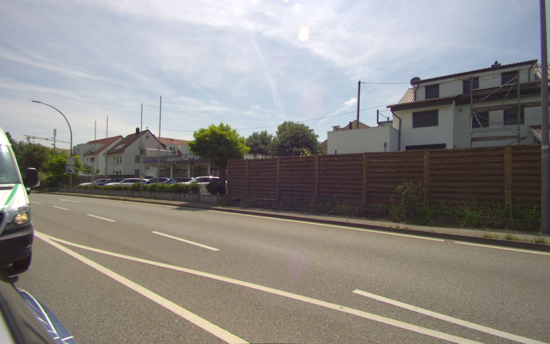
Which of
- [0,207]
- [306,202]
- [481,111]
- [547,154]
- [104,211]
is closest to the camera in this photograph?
[0,207]

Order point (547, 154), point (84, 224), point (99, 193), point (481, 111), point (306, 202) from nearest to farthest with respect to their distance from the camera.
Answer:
point (547, 154), point (84, 224), point (306, 202), point (481, 111), point (99, 193)

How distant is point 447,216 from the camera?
25.7 feet

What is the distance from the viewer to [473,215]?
7425 mm

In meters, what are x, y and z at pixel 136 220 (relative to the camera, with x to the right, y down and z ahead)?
(-4.79, 1.70, 10.18)

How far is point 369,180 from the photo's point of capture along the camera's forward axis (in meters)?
9.52

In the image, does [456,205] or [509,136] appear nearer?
[456,205]

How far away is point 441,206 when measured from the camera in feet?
26.8

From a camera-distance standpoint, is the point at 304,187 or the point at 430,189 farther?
the point at 304,187

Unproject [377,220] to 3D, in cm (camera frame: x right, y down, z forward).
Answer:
(317, 143, 851)

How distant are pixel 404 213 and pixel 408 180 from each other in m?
1.00

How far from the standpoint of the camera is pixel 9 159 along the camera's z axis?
4964 millimetres

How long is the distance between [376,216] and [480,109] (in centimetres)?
1628

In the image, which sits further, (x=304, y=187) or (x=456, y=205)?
(x=304, y=187)

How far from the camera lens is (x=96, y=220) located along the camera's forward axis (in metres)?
10.2

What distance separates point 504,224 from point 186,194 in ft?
48.8

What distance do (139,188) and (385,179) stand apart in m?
18.0

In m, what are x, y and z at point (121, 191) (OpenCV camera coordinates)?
(-12.35, 1.62, 23.63)

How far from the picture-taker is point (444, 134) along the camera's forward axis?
67.2 ft

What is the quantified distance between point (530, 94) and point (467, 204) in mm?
16162

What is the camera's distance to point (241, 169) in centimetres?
1353

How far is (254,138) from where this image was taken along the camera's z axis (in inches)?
2414

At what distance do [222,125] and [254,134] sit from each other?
45.8 m
